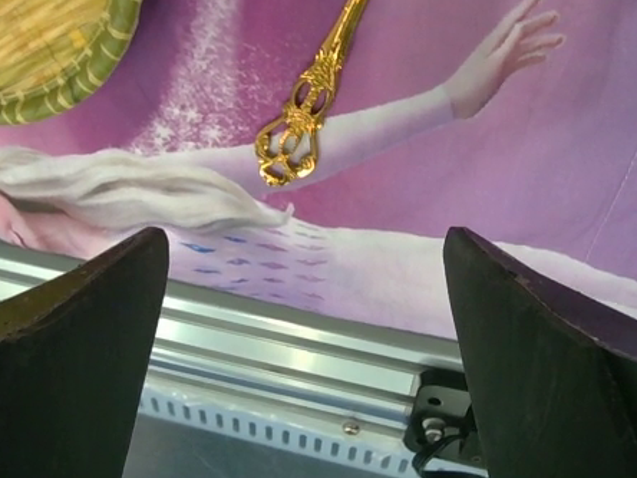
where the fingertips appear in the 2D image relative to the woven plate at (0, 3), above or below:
below
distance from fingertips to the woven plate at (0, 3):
144 mm
